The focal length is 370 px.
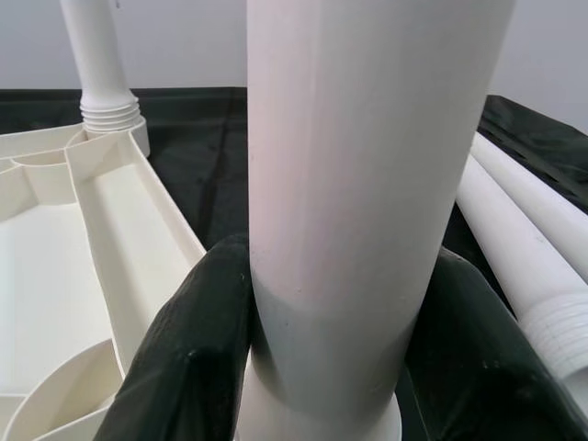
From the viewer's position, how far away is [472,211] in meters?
0.32

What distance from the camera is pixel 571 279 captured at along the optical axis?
239 mm

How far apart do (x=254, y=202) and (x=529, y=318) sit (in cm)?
22.7

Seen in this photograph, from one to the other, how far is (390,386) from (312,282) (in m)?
0.04

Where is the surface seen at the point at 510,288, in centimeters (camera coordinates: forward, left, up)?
(24.5, -14.3, -4.8)

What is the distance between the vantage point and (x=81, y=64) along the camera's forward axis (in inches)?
14.24

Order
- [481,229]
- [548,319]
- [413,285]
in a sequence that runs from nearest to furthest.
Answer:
1. [413,285]
2. [548,319]
3. [481,229]

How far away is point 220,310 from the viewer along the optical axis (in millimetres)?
63

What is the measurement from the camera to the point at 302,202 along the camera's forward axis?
5.5cm

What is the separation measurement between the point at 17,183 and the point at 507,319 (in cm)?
38.8

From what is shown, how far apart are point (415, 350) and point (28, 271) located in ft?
0.96

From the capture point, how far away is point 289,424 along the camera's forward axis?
7.8 cm

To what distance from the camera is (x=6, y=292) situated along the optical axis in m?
0.26

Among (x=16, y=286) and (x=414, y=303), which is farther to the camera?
(x=16, y=286)

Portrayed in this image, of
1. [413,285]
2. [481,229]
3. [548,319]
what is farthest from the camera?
[481,229]

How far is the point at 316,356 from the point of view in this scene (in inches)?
2.60

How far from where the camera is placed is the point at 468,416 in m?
0.06

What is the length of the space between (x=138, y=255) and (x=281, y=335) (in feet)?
0.81

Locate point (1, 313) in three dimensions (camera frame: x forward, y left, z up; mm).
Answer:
(244, 193, -64)

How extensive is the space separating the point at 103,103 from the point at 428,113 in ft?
1.31

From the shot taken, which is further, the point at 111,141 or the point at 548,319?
the point at 111,141

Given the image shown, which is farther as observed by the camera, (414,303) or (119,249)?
(119,249)

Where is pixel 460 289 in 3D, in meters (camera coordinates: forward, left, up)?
(0.066, -0.030, -0.013)
